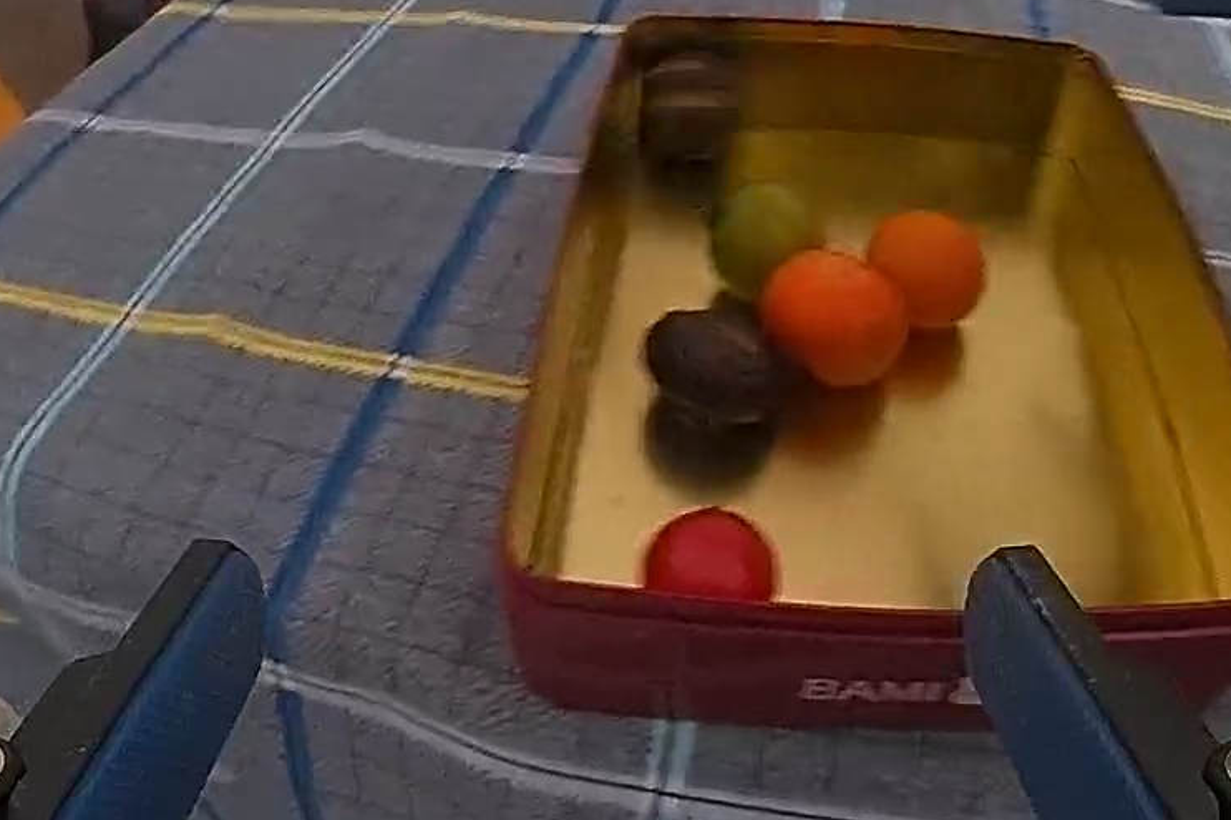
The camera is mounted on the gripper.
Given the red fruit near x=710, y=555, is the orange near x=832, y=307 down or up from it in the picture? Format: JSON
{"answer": "up"}
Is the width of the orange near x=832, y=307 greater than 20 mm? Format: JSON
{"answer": true}
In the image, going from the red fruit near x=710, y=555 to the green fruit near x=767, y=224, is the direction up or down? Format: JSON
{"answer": "up"}
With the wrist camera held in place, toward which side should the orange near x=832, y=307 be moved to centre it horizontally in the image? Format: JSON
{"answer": "left"}
